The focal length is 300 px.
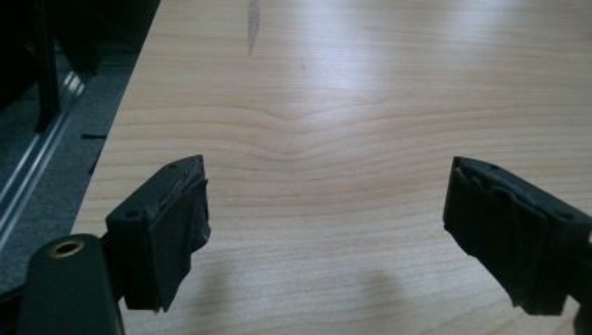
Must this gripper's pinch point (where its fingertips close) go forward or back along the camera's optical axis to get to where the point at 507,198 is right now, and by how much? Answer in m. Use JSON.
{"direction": "back", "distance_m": 0.041}

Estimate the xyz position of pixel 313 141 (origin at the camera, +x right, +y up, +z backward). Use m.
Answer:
(0.010, 0.013, -0.157)

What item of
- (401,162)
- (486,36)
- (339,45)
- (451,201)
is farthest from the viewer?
(486,36)

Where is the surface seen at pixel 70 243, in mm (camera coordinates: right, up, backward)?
(-48, -16, -64)

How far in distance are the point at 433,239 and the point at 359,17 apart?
7.86 inches

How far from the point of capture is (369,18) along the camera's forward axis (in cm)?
25.2

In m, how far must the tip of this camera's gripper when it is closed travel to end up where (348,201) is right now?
0.03

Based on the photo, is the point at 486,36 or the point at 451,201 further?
the point at 486,36

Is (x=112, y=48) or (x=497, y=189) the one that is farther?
(x=112, y=48)

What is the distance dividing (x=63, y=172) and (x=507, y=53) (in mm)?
1119

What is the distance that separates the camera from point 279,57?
0.668 ft

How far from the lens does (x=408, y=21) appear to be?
25.5 cm

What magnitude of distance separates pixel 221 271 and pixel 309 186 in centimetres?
5.3

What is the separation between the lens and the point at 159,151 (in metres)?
0.14

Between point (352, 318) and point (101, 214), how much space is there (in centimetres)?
10.6

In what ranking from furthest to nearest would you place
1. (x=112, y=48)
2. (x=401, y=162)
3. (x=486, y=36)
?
(x=112, y=48)
(x=486, y=36)
(x=401, y=162)

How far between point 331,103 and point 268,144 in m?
0.05

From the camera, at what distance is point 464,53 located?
8.95 inches

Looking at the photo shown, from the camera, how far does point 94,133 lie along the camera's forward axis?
1.03 meters

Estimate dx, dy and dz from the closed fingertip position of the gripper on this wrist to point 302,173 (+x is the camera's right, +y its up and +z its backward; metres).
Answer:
(-0.007, 0.003, -0.031)

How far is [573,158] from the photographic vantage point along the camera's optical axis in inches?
6.45

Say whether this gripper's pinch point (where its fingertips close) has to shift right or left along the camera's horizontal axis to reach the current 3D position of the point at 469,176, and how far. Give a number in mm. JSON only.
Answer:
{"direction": "right", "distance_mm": 39}

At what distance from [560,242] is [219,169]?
0.12 meters

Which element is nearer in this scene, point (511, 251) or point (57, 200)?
point (511, 251)

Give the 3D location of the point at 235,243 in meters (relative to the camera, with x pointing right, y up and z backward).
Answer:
(-0.023, -0.030, -0.119)

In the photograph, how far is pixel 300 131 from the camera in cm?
16.0

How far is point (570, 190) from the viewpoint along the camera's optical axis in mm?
149
